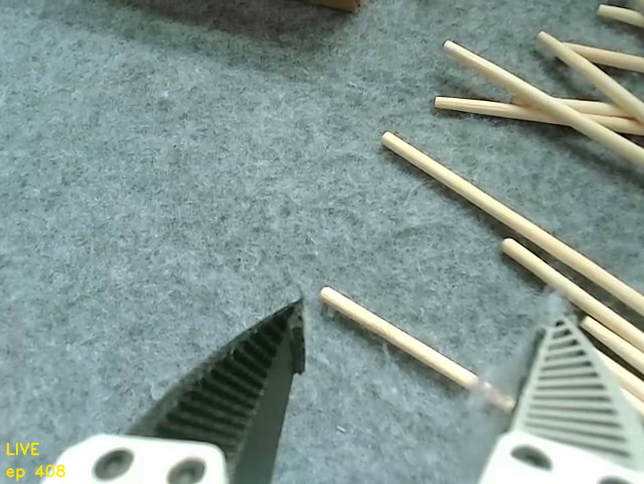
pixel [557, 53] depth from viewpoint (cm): 18.9
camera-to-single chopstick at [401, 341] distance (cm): 16.5
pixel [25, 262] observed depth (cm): 19.9
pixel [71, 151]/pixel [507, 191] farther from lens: pixel [71, 151]
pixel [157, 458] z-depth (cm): 7.3
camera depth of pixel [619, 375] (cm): 15.4
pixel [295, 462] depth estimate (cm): 16.2
